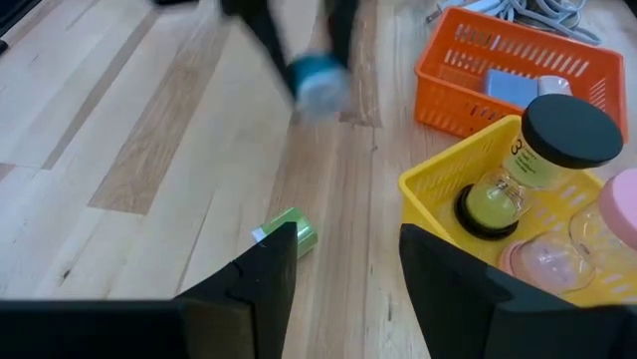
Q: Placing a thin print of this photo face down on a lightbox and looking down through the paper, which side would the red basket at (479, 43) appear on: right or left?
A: Left
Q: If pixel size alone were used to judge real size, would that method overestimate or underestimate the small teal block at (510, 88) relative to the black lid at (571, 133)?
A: Underestimate
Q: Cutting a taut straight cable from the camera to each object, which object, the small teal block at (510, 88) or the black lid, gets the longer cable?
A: The small teal block
